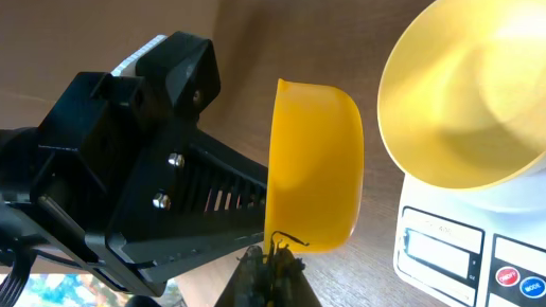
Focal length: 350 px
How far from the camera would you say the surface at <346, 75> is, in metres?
0.411

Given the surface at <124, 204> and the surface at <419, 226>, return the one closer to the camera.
surface at <124, 204>

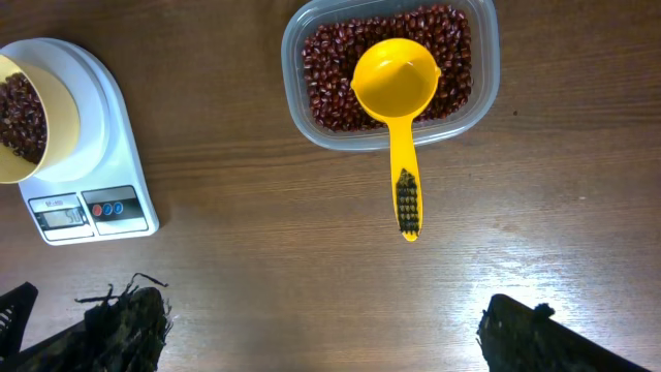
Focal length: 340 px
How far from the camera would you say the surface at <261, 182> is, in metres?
0.364

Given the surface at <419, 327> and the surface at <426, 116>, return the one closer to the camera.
surface at <426, 116>

